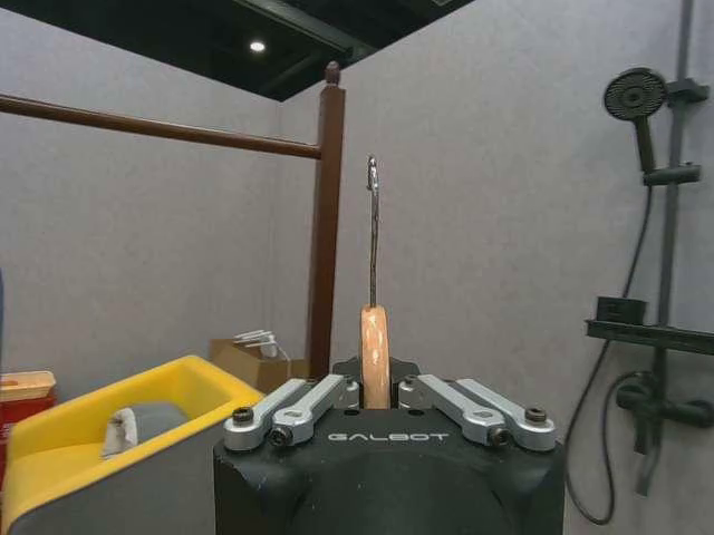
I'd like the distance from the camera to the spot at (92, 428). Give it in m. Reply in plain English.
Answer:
The depth is 1.8 m.
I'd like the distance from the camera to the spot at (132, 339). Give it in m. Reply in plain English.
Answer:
The depth is 2.2 m.
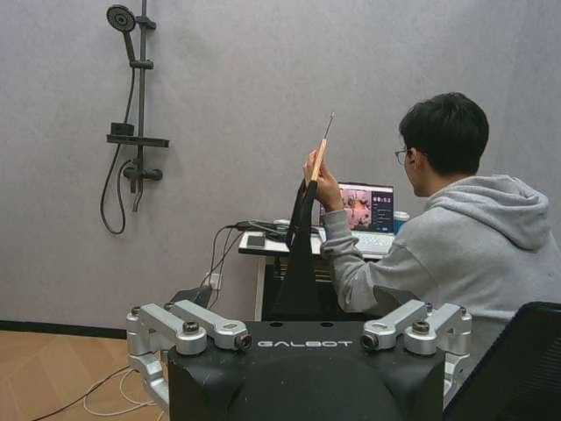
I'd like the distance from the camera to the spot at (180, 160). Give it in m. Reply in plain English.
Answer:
The depth is 1.8 m.
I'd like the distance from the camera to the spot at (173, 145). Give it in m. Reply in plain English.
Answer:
The depth is 1.8 m.
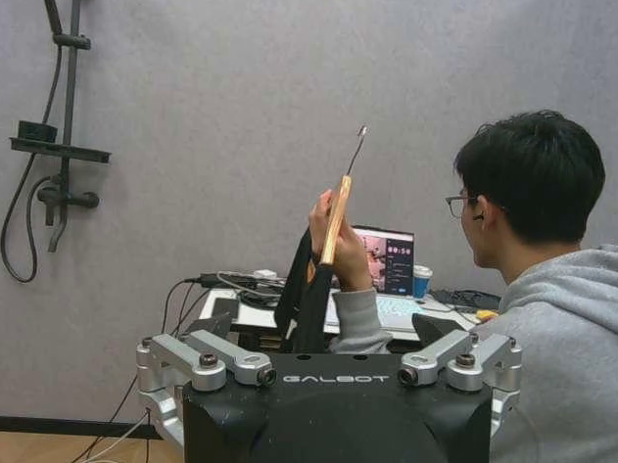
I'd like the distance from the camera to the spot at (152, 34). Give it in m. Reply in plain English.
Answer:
The depth is 1.4 m.
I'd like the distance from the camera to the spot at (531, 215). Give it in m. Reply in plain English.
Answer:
The depth is 0.6 m.
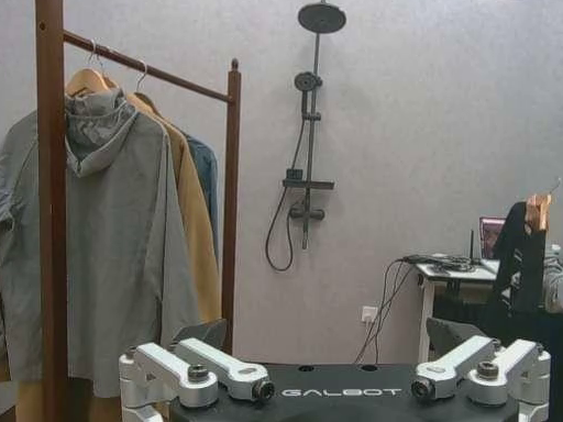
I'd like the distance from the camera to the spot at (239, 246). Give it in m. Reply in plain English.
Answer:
The depth is 2.5 m.
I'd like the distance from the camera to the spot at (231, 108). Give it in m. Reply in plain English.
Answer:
The depth is 1.6 m.
